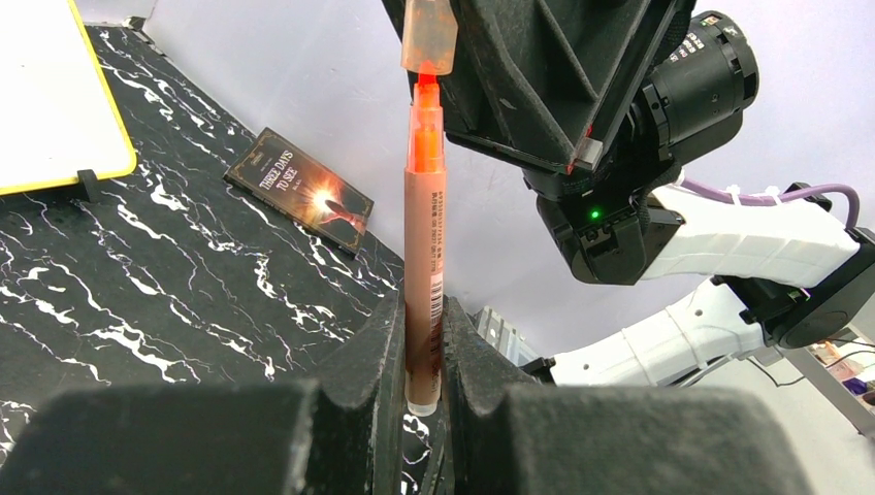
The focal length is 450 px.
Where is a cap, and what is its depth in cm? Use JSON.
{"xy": [428, 35], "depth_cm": 9.9}
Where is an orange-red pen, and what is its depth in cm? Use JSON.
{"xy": [423, 237], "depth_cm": 11.5}
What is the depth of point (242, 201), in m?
0.579
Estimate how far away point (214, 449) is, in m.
0.031
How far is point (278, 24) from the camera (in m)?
0.676
